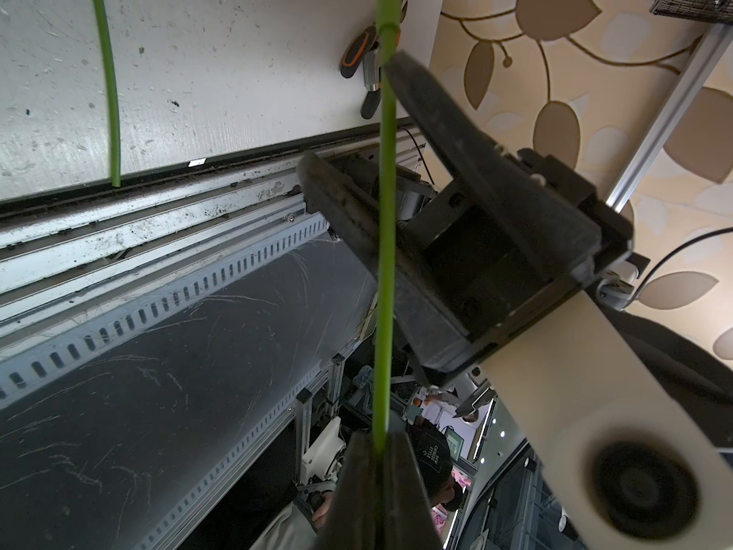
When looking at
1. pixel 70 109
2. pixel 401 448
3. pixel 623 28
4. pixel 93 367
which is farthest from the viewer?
pixel 623 28

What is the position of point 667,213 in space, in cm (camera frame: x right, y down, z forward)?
(55.6, -10.6, 53.9)

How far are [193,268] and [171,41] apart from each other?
188 mm

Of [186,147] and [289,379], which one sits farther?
[289,379]

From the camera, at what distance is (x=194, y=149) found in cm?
28.6

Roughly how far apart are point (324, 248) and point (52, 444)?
371 mm

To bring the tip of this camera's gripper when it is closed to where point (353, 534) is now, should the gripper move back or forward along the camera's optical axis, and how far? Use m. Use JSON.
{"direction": "back", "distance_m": 0.036}

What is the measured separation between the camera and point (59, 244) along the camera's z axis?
0.234 meters

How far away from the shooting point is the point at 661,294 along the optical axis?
591 millimetres

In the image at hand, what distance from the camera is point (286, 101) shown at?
34.7 centimetres

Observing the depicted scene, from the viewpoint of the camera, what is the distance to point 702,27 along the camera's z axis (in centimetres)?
43.2

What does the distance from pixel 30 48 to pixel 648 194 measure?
800 mm

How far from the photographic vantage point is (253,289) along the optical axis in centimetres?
42.4

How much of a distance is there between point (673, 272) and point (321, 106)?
70.3 centimetres

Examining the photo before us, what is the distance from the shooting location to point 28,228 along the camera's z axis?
21.5 cm

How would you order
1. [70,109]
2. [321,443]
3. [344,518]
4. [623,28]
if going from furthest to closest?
[321,443], [623,28], [70,109], [344,518]

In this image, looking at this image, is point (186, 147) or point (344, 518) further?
point (186, 147)

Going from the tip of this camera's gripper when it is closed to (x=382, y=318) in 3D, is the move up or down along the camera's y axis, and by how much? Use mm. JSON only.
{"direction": "up", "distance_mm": 39}

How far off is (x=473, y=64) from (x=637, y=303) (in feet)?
1.904

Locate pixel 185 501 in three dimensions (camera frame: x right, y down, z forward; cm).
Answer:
(-28.7, 33.7, 50.1)

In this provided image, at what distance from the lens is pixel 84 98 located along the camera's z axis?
0.697ft

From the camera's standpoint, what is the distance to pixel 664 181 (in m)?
0.524

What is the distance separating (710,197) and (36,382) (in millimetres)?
914

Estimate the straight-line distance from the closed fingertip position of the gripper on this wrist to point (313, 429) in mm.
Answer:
799

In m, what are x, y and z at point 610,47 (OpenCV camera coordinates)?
(0.412, -0.358, 0.495)

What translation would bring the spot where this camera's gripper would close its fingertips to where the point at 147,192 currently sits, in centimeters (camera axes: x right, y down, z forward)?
(-18.9, -11.5, 17.3)

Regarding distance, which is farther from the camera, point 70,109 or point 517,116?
point 517,116
